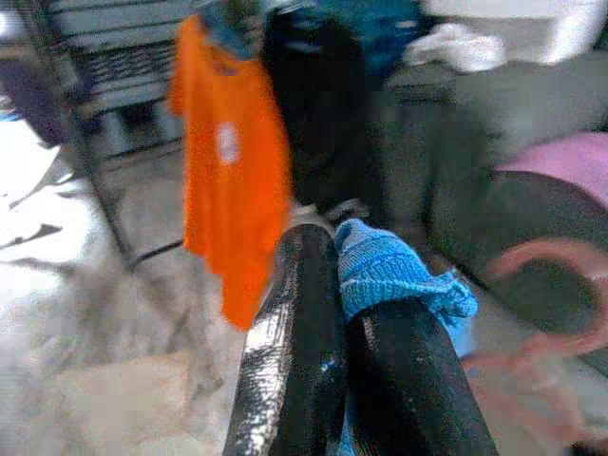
### Where along the depth axis is pixel (480, 25), counting from the camera? No need to be exact.
Pixel (480, 25) sits 0.97 meters from the camera.

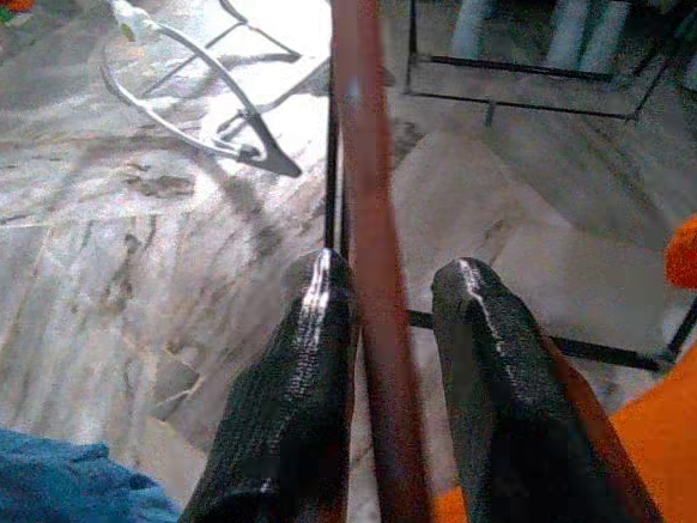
### Where along the depth axis is pixel (395, 291), counting from the camera? No need to be exact.
Pixel (395, 291) sits 0.08 meters from the camera.

